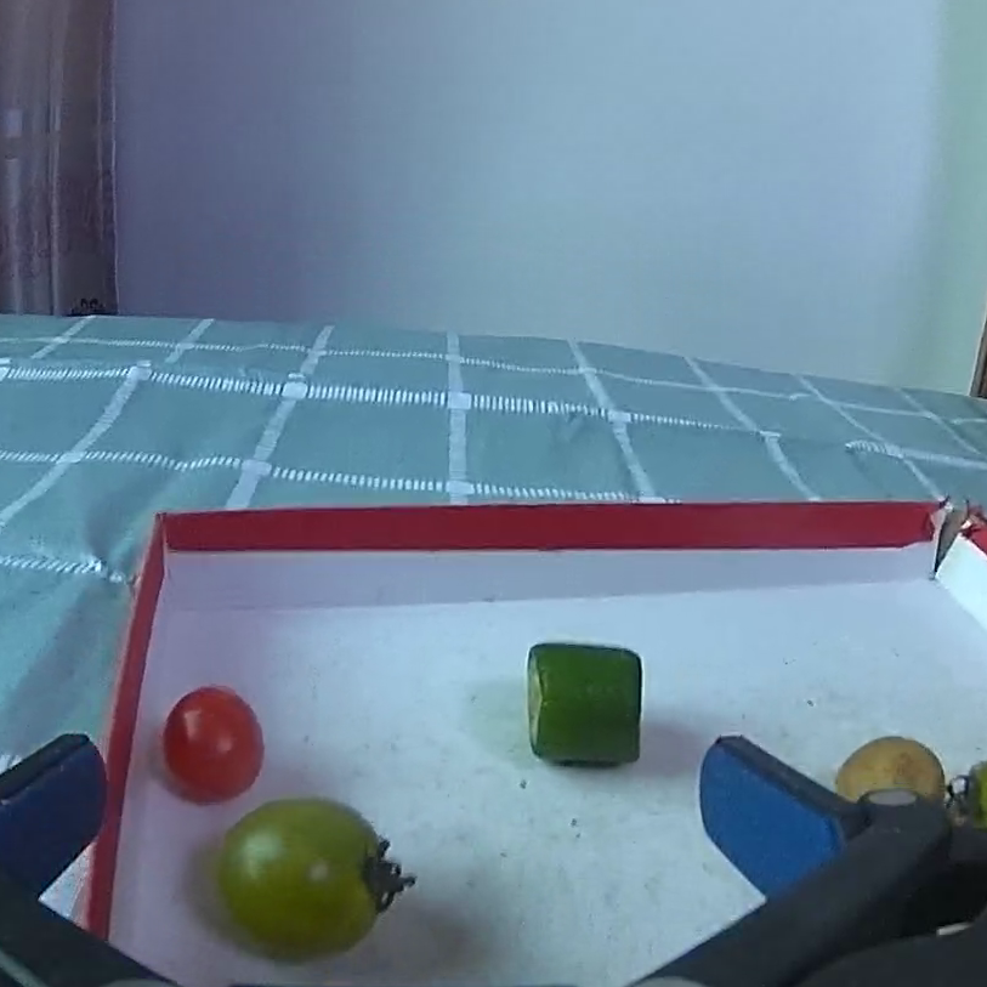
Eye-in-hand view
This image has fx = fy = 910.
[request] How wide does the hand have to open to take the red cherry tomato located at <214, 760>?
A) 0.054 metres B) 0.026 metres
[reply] B
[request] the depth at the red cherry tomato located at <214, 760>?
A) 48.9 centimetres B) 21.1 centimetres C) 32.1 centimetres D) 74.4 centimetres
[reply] B
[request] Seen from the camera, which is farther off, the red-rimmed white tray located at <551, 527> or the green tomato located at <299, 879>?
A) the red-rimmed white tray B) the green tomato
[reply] A
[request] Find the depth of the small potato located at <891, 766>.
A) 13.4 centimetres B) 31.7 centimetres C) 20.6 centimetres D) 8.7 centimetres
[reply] C
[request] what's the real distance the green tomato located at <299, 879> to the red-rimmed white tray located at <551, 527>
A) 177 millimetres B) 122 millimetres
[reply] A
